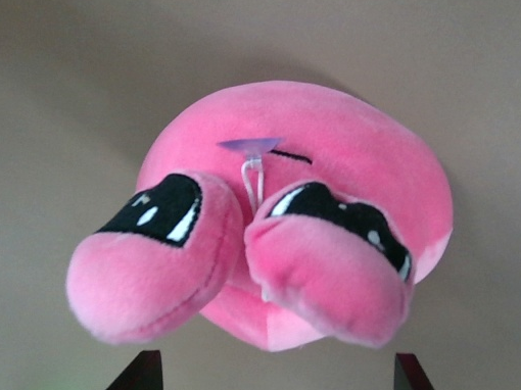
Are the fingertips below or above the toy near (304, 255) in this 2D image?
Below.

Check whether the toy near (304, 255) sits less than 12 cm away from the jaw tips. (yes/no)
Yes.

